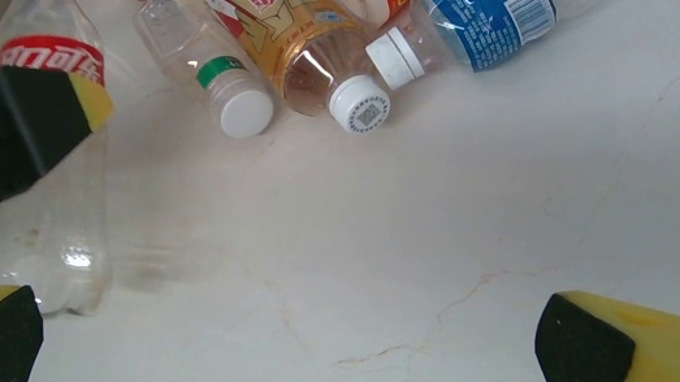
Prompt: On a slide of this picture viewed from its reverse side, which way from the green label at pixel column 224, row 63 is the white cap at pixel column 359, row 104, left or right?
1. right 2. left
Response: 2

Prompt: To carry something from the white cap at pixel column 359, row 104 over to the green label at pixel column 224, row 63, which direction in the camera image does the arm travel, right or left?
1. left 2. right
Response: 1

